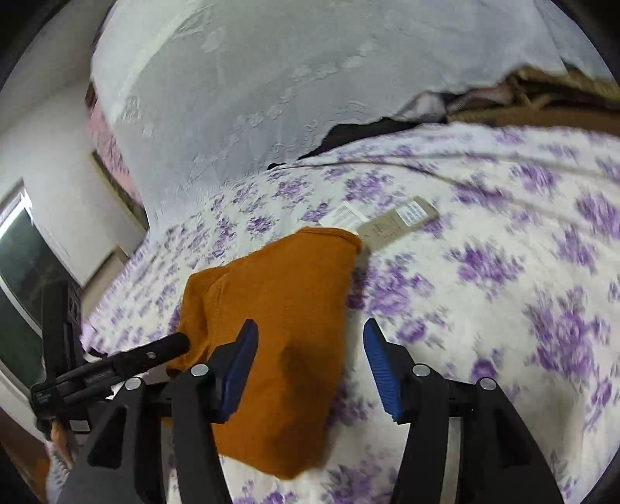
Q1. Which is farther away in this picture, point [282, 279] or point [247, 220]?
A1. point [247, 220]

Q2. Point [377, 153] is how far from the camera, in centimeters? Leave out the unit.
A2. 32.6

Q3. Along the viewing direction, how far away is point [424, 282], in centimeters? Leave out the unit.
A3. 17.5

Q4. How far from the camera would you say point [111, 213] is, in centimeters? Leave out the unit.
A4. 118.3

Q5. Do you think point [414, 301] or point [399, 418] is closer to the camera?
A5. point [399, 418]

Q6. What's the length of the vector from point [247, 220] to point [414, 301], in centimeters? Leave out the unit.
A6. 32.1

